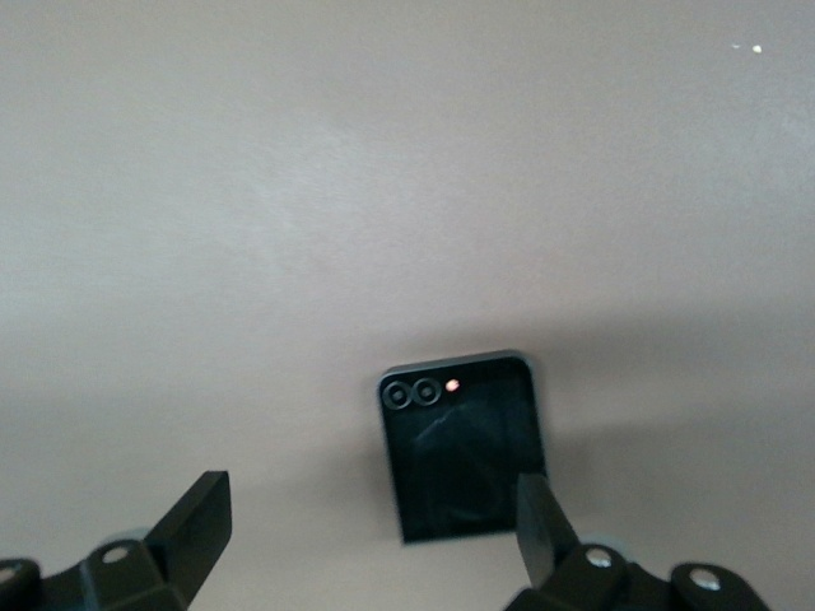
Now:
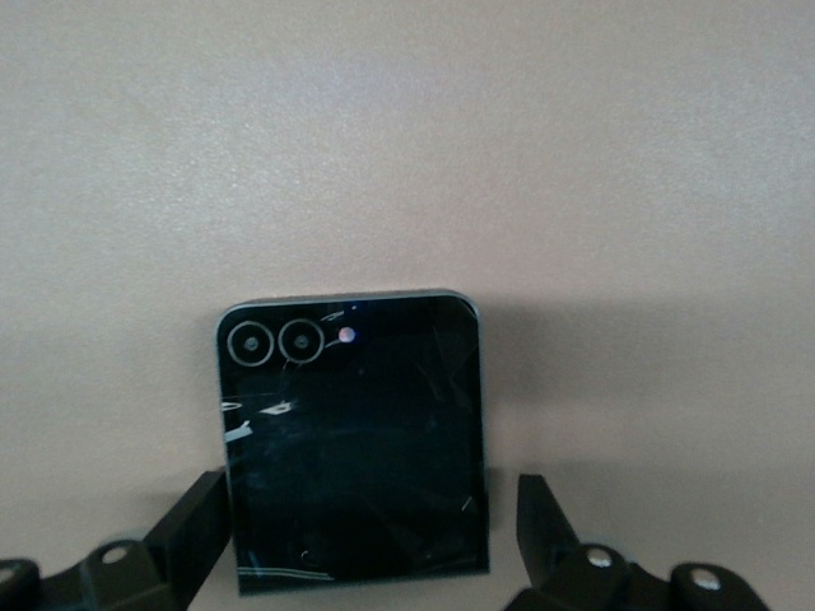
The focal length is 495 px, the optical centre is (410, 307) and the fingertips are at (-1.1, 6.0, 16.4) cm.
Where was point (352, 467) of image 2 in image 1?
[464, 462]
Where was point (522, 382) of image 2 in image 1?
[568, 381]
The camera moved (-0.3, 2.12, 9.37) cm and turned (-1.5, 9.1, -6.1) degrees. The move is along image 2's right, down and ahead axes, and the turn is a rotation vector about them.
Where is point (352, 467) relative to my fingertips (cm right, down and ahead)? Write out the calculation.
Match in image 1: (464, 462)
Lens distortion: small
Without the rotation = (464, 462) rotated by (1.5, -9.1, 6.1) degrees = (369, 448)
Disparity in y = 448 - 467 = -19 px
Pixels from centre = 448 - 307 = 141 px
Depth = (focal length · move down - pixels from centre · move ahead) / disparity = (495 · 2.12 - 141 · 9.37) / (-19) = (1049.4 - 1321.17) / (-19) = -271.77 / (-19) = 14.3 cm
Right of the camera = (x - centre x) · depth / focal length = (352 - 410) · 14.3 / 495 = -1.7 cm
Down from the camera = (y - centre y) · depth / focal length = (467 - 307) · 14.3 / 495 = 4.6 cm
From the fingertips = (right, down, depth) - fingertips = (-1.7, 4.6, 14.3) - (-1.1, 6.0, 16.4) = (-0.6, -1.4, -2.1) cm
Between the fingers? maybe
